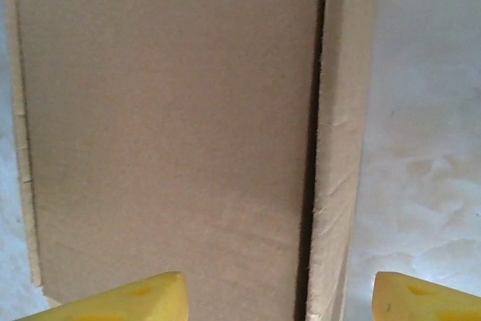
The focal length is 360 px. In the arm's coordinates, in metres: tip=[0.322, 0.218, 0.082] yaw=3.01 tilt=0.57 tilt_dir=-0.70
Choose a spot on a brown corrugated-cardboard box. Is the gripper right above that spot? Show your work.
Brown corrugated-cardboard box: pixel (191, 96)
Spot straight below the gripper: (312, 258)
Error right in the image ≈ -0.044 m
Error up in the image ≈ 0.050 m
Image right, in the arm's axes = (cos(yaw), sin(yaw)) = (cos(3.01), sin(3.01)) = (-0.991, 0.131)
Image up, in the arm's axes = (-sin(yaw), cos(yaw)) = (-0.131, -0.991)
Move = error right × image right + error up × image up = -0.044 × (-0.991, 0.131) + 0.050 × (-0.131, -0.991) = (0.037, -0.055) m
New position = tip + move = (0.322, 0.218) + (0.037, -0.055) = (0.359, 0.163) m
Length of the move = √(0.037² + (-0.055)²) = 0.066 m
Lined up (within 0.02 m)? 0.066 ≥ 0.02, so no
